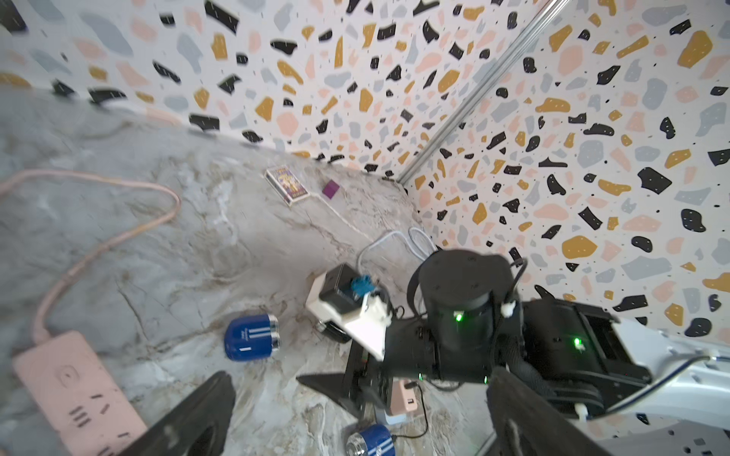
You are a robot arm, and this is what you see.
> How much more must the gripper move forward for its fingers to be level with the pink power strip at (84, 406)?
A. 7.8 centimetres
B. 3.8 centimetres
A
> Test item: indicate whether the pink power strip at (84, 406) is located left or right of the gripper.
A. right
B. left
B
